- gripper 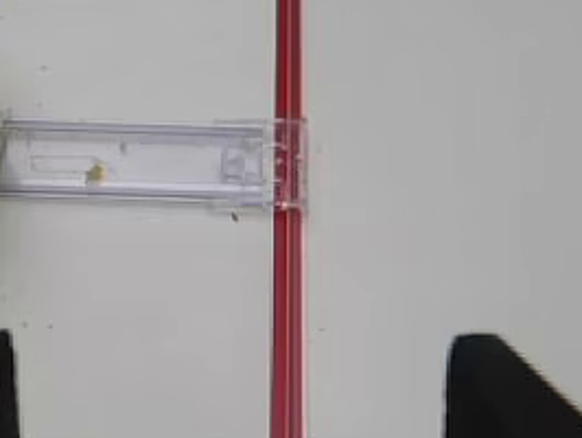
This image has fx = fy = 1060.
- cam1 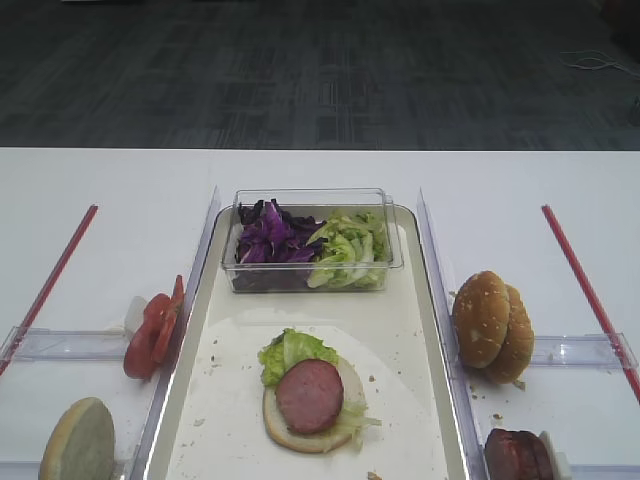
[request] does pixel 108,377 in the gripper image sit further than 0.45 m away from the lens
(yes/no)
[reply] No.
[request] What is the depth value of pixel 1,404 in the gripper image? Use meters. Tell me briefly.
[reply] Pixel 1,404 in the gripper image sits 0.111 m from the camera.
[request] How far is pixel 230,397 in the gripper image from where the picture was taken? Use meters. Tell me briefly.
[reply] Along the camera's viewing axis, pixel 230,397 in the gripper image is 0.358 m out.
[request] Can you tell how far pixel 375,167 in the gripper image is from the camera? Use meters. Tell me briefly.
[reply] The range from the camera to pixel 375,167 in the gripper image is 0.408 m.
